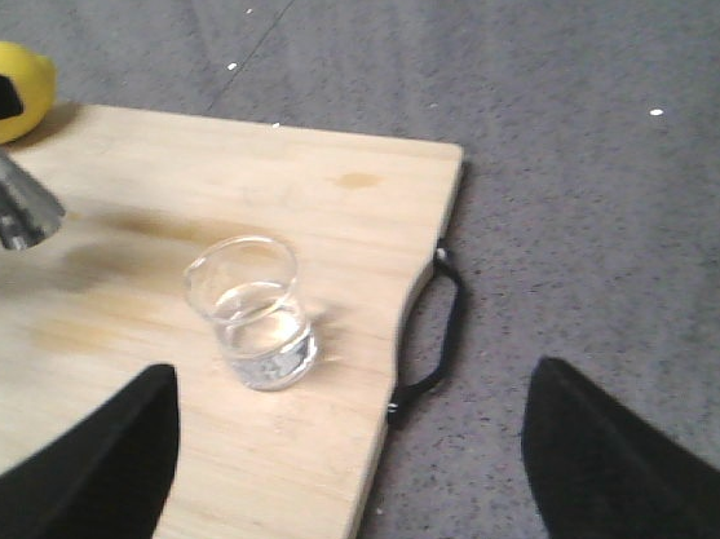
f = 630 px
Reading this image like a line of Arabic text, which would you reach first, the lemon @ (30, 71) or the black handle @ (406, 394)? The black handle.
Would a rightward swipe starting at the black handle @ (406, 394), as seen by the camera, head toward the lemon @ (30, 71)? No.
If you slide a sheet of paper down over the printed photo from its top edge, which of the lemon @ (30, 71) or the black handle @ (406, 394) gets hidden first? The lemon.
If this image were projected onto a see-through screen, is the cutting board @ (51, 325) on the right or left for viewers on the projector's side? Left.
